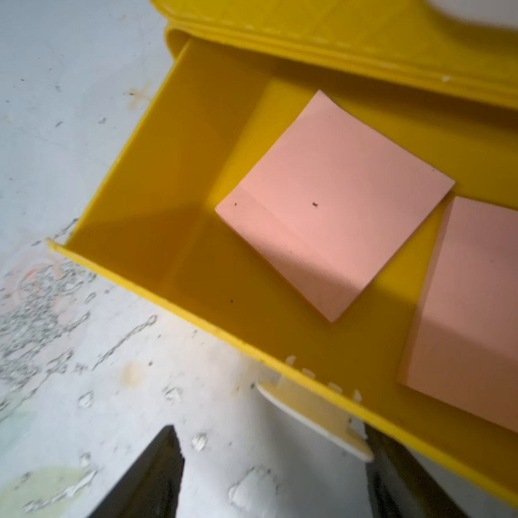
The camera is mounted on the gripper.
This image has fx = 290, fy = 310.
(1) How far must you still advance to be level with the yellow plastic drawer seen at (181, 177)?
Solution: 7.6 centimeters.
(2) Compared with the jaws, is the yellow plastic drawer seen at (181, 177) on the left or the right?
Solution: Left.
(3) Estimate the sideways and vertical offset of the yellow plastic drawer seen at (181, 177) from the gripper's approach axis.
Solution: Left 4.0 centimeters and up 6.3 centimeters.
